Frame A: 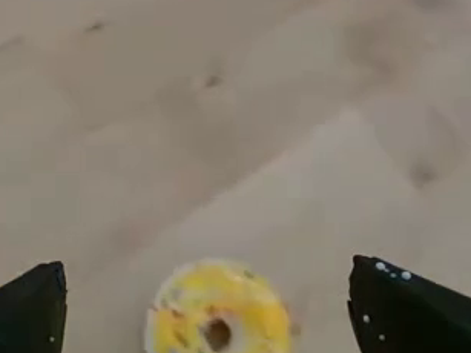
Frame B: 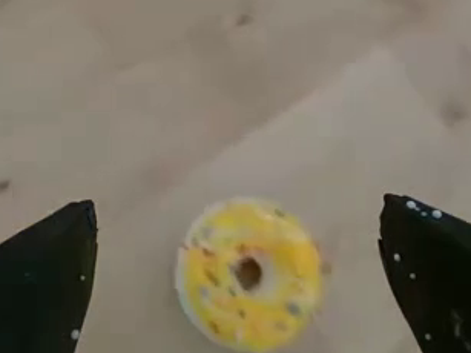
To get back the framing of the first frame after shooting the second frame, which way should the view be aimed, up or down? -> up
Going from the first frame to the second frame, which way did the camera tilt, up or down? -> down
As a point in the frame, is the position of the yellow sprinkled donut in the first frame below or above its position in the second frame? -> below
